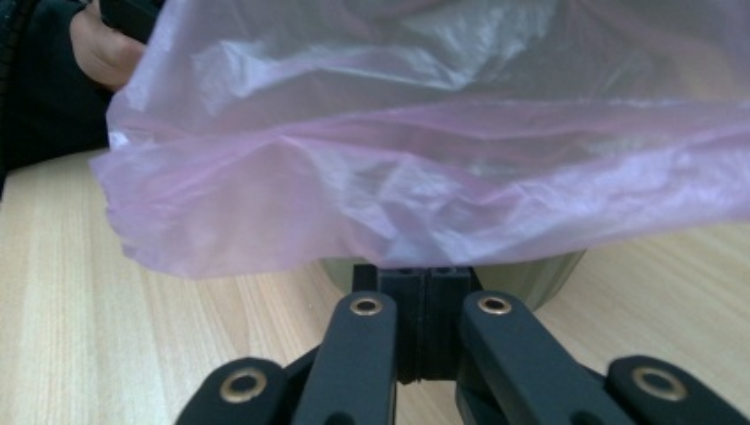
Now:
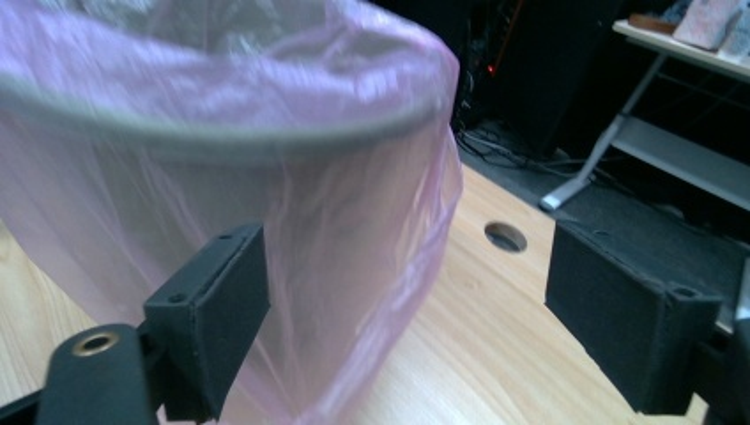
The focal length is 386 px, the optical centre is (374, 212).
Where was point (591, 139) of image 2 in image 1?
out of view
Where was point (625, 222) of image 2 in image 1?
out of view
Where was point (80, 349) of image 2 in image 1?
on the gripper
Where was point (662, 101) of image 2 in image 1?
out of view
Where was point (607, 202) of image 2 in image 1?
out of view
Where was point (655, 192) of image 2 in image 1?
out of view
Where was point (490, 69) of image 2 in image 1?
out of view
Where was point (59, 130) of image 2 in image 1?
moved
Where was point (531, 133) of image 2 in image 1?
out of view
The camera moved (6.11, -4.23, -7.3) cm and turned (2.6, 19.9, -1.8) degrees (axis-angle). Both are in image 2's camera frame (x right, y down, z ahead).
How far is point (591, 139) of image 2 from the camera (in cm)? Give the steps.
Match in image 1: out of view, so can't triangulate
Estimated depth ≈ 181.5 cm
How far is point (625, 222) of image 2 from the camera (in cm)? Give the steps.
Match in image 1: out of view, so can't triangulate
Estimated depth ≈ 168.6 cm
